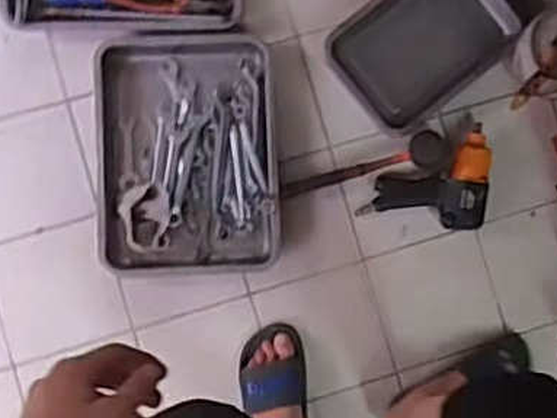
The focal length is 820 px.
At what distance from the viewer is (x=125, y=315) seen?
4.636ft

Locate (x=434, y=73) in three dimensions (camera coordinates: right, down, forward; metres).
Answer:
(0.265, -0.231, 1.382)

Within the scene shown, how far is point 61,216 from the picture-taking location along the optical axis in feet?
4.679

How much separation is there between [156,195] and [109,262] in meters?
0.143

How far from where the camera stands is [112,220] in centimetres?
139.7

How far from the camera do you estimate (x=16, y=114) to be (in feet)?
4.750

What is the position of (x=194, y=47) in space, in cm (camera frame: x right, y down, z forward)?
(-14.1, -27.3, 141.5)

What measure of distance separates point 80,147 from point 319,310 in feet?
1.590

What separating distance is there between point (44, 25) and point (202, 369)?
2.088 ft

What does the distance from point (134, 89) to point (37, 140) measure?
7.25 inches

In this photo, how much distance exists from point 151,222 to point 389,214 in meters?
0.392

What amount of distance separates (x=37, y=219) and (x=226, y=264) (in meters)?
0.325

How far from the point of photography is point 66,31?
56.38 inches

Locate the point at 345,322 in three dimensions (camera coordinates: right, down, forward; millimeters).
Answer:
(115, 194, 1404)

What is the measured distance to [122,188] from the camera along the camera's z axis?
4.616 ft

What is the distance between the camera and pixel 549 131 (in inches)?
54.70

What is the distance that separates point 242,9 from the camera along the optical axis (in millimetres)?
1440

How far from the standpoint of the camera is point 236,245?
4.601ft
